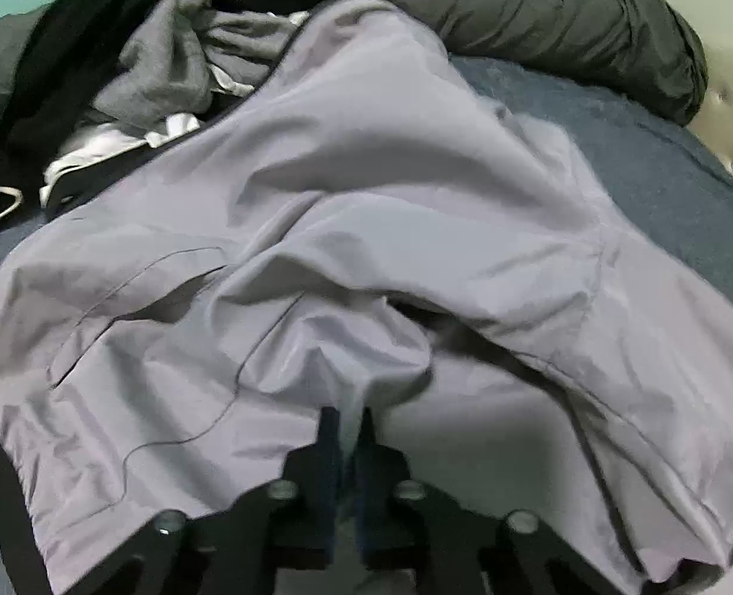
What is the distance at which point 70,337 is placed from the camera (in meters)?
0.149

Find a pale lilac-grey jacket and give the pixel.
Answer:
(403,187)

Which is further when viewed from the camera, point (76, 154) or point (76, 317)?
point (76, 154)

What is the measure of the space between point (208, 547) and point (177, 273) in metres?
0.124

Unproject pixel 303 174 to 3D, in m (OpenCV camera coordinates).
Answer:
(-0.028, -0.057, 0.159)

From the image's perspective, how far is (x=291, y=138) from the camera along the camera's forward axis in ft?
0.512

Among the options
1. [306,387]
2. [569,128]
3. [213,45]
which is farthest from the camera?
[569,128]

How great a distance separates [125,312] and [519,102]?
1.637ft

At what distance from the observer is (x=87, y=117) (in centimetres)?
23.3

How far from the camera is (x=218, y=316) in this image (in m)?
0.142

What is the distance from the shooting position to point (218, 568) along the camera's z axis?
0.048 meters

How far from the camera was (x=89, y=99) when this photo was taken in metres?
0.224

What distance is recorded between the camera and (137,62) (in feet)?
0.741

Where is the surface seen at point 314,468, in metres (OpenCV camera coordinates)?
(-0.013, 0.044, 0.085)

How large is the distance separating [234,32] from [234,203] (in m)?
0.264

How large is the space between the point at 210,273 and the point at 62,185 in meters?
0.206

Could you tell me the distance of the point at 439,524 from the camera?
0.210 ft

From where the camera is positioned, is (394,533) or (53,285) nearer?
(394,533)
